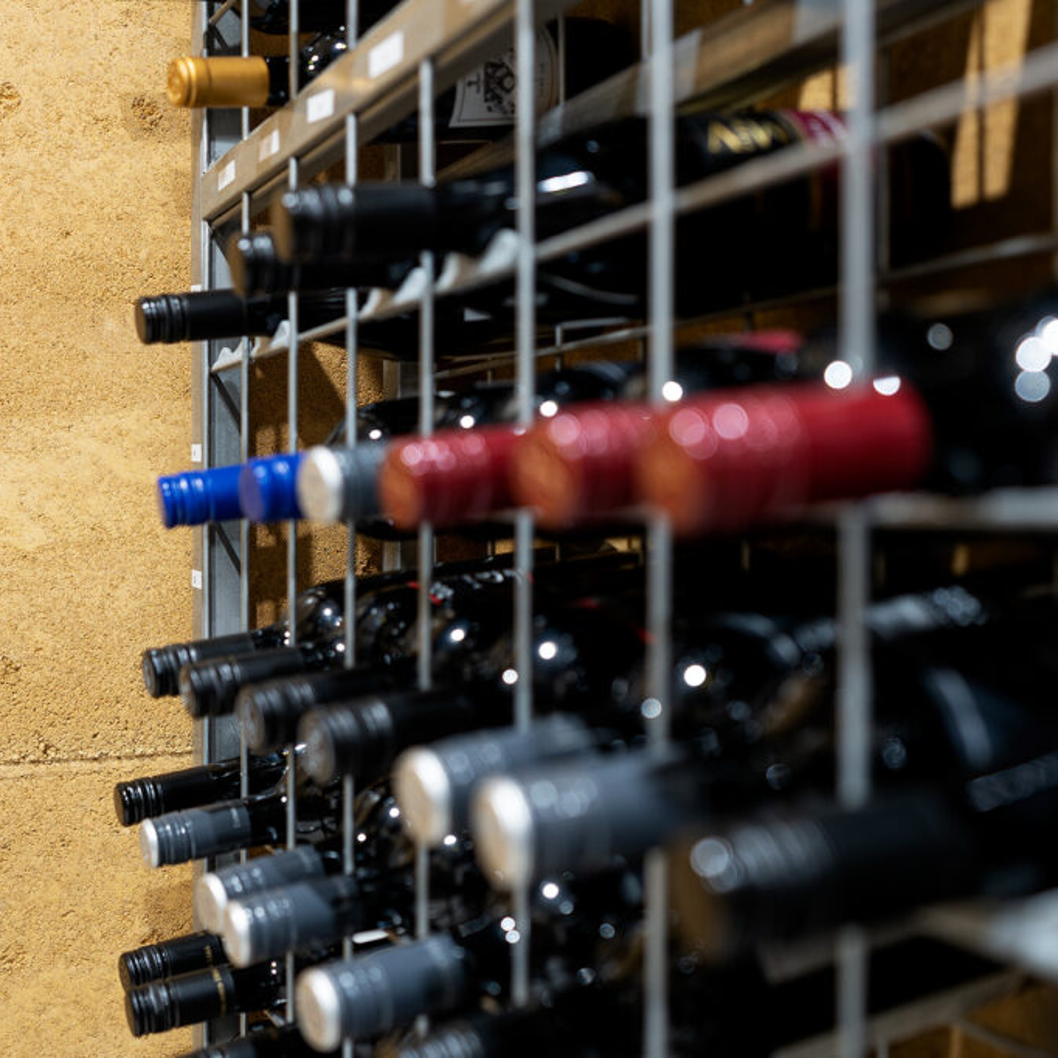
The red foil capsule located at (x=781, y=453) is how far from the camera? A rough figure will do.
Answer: Close to 329 millimeters.
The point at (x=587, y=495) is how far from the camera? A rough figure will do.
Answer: It's about 359 millimeters away.
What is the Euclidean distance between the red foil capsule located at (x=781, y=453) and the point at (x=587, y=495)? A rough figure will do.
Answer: roughly 45 millimeters
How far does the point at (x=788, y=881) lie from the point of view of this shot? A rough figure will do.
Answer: Maybe 328 millimeters.
